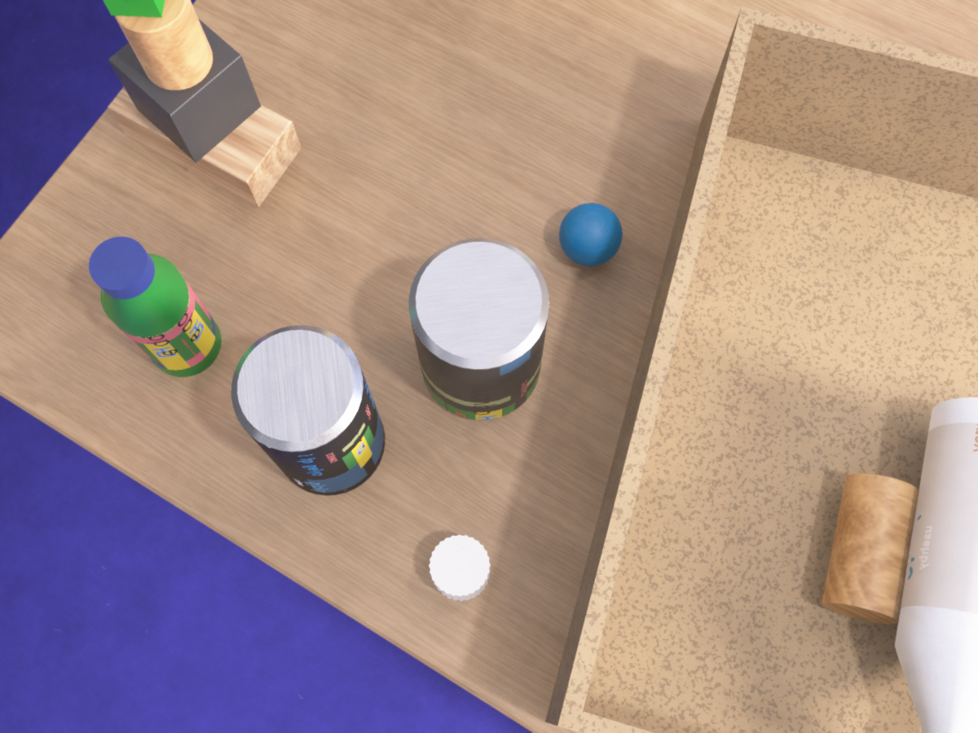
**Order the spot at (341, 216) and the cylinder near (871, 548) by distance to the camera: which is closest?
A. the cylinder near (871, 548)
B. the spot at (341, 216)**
A.

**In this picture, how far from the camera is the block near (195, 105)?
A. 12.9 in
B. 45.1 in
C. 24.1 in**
C.

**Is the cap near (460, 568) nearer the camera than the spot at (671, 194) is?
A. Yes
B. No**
A.

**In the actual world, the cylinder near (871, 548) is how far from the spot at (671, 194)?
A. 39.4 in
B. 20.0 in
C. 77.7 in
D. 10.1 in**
D.

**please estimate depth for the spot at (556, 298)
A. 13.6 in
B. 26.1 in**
B.

